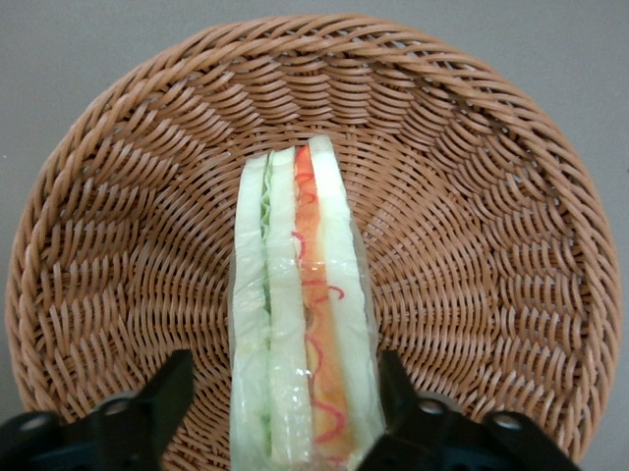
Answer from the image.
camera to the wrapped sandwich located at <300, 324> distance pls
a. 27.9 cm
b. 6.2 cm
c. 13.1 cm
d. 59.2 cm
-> c. 13.1 cm
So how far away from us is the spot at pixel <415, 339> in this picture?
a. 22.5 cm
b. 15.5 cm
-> a. 22.5 cm
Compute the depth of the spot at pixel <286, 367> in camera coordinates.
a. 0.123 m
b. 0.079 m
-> a. 0.123 m
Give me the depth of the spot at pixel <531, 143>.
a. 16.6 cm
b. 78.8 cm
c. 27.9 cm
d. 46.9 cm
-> a. 16.6 cm
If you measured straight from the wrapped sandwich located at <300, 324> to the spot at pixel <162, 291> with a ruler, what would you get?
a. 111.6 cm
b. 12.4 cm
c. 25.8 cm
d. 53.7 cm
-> b. 12.4 cm
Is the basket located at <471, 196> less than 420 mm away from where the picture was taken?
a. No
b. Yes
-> b. Yes
